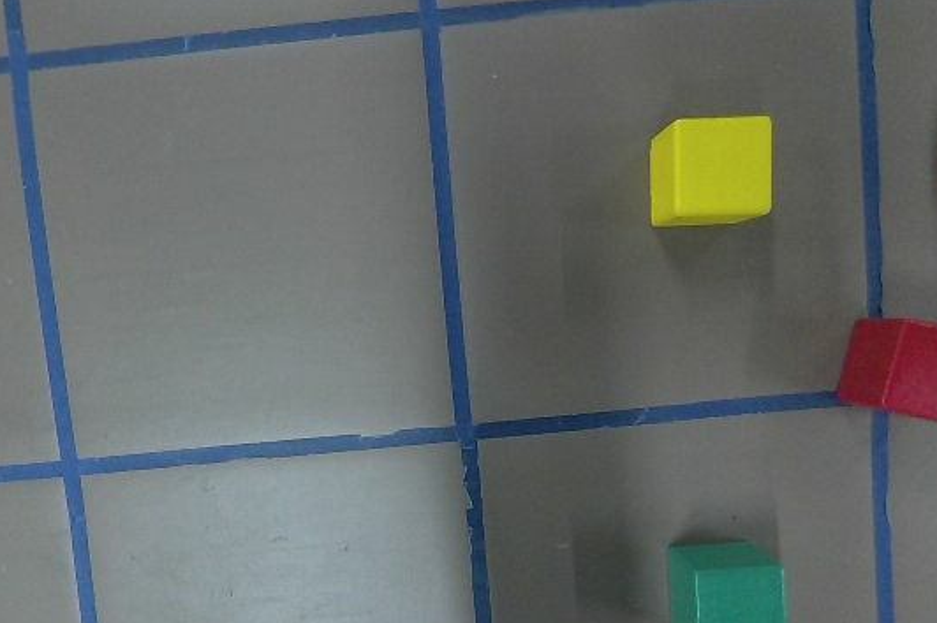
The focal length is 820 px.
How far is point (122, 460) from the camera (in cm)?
49.2
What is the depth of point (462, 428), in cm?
48.4
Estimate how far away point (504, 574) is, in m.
0.49
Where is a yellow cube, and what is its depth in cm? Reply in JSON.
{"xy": [712, 164], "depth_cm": 41.8}
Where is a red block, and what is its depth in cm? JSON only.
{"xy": [900, 358], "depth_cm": 42.5}
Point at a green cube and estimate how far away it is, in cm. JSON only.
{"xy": [728, 586], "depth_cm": 43.8}
